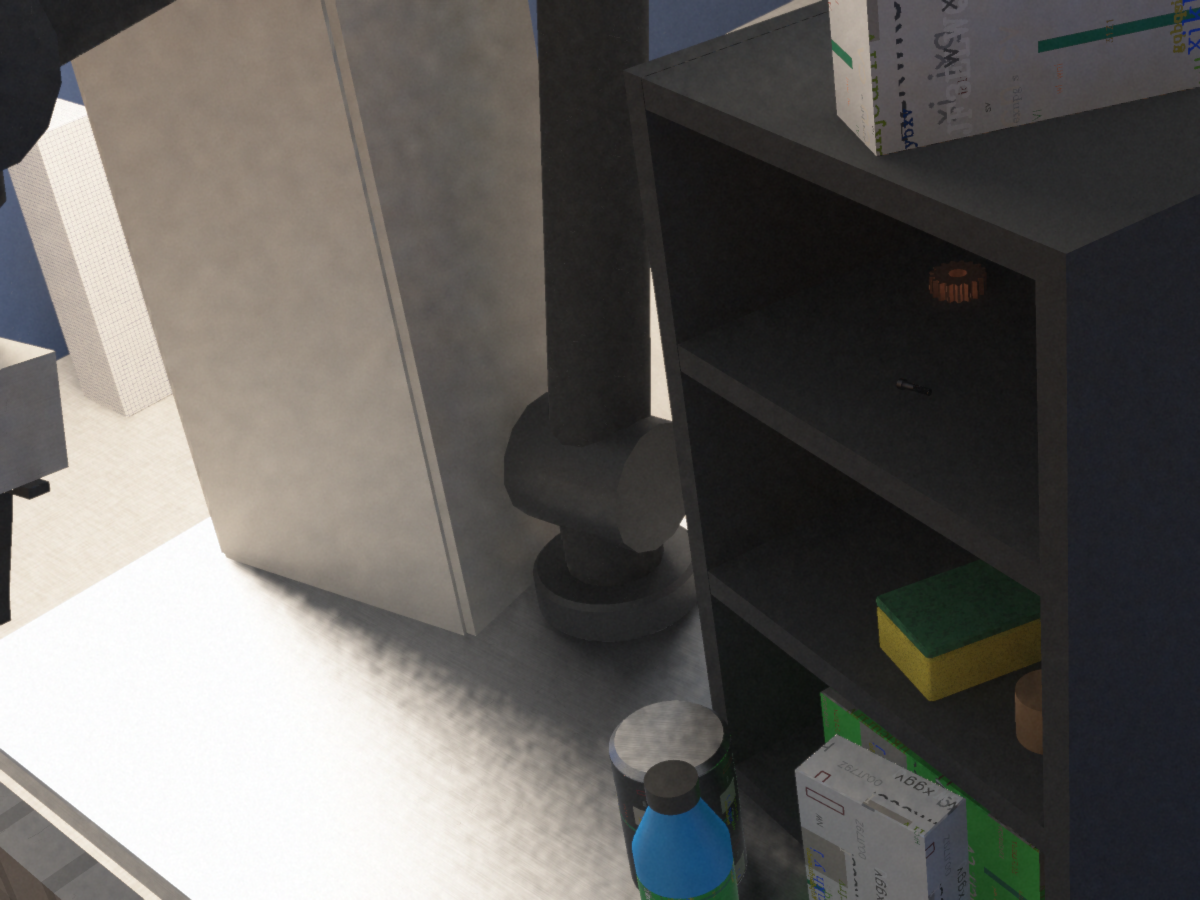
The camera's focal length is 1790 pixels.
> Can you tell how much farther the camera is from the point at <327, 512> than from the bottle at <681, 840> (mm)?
About 422 millimetres.
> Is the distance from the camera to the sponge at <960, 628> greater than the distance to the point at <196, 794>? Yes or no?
no
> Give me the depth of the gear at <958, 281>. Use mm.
Around 1012 millimetres.
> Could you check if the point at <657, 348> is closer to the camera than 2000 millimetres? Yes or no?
no
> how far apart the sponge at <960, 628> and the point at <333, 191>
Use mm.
About 518 millimetres, straight-line.
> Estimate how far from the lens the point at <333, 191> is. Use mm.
That's 1201 millimetres.
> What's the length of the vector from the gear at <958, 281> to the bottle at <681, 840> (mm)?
Close to 348 millimetres.
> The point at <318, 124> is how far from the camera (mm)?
Approximately 1176 millimetres.
